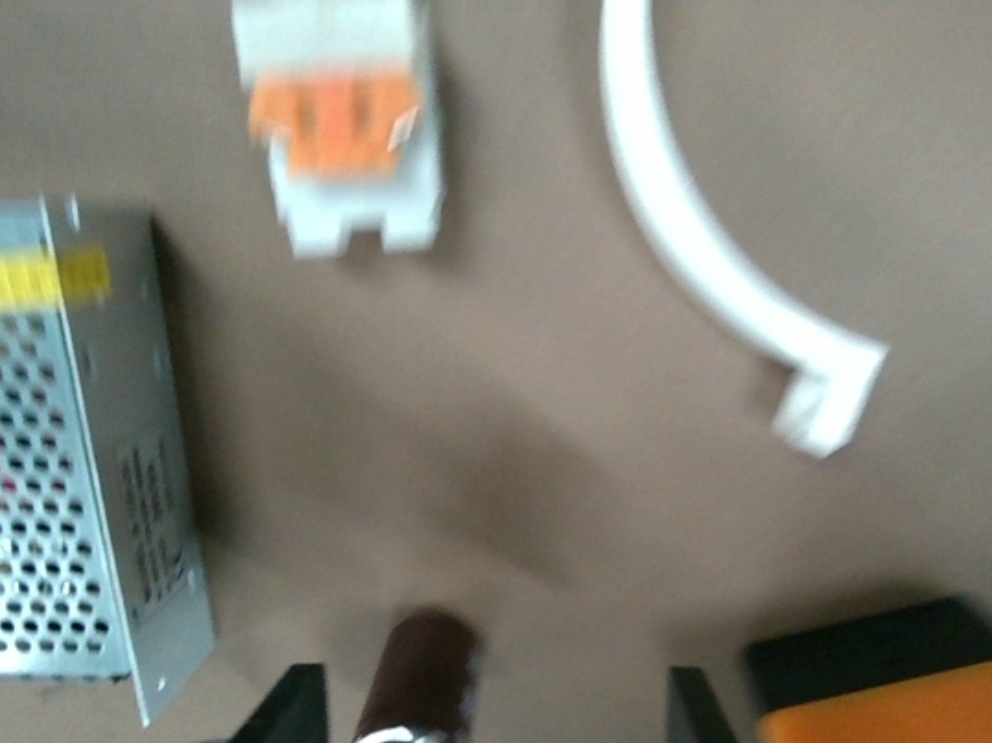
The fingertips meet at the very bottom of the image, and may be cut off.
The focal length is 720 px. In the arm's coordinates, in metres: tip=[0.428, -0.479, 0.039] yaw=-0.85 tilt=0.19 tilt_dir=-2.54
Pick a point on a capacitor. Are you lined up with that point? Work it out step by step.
Capacitor: pixel (415, 710)
Where the gripper would land: (508, 618)
Offset right in the image ≈ -0.019 m
Offset up in the image ≈ 0.002 m
Image right, in the arm's axes = (cos(yaw), sin(yaw)) = (cos(-0.85), sin(-0.85)) = (0.660, -0.751)
Image up, in the arm's axes = (-sin(yaw), cos(yaw)) = (0.751, 0.660)
Move = offset right × image right + offset up × image up = -0.019 × (0.660, -0.751) + 0.002 × (0.751, 0.660) = (-0.011, 0.016) m
Goal = tip + move = (0.428, -0.479) + (-0.011, 0.016) = (0.417, -0.463) m
Length of the move = √((-0.011)² + 0.016²) = 0.019 m
Lined up (within 0.02 m)? 0.019 < 0.02, so yes
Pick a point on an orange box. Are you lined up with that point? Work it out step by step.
Orange box: pixel (950, 710)
Where the gripper would land: (508, 618)
Offset right in the image ≈ 0.109 m
Offset up in the image ≈ -0.006 m
Image right, in the arm's axes = (cos(yaw), sin(yaw)) = (cos(-0.85), sin(-0.85)) = (0.660, -0.751)
Image up, in the arm's axes = (-sin(yaw), cos(yaw)) = (0.751, 0.660)
Move = offset right × image right + offset up × image up = 0.109 × (0.660, -0.751) + (-0.006) × (0.751, 0.660) = (0.067, -0.086) m
Goal = tip + move = (0.428, -0.479) + (0.067, -0.086) = (0.495, -0.565) m
Length of the move = √(0.067² + (-0.086)²) = 0.109 m
Lined up (within 0.02 m)? 0.109 ≥ 0.02, so no
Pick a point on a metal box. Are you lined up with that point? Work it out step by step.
Metal box: pixel (56, 443)
Where the gripper would land: (508, 618)
Offset right in the image ≈ -0.096 m
Offset up in the image ≈ 0.065 m
Image right, in the arm's axes = (cos(yaw), sin(yaw)) = (cos(-0.85), sin(-0.85)) = (0.660, -0.751)
Image up, in the arm's axes = (-sin(yaw), cos(yaw)) = (0.751, 0.660)
Move = offset right × image right + offset up × image up = -0.096 × (0.660, -0.751) + 0.065 × (0.751, 0.660) = (-0.015, 0.115) m
Goal = tip + move = (0.428, -0.479) + (-0.015, 0.115) = (0.413, -0.364) m
Length of the move = √((-0.015)² + 0.115²) = 0.116 m
Lined up (within 0.02 m)? 0.116 ≥ 0.02, so no
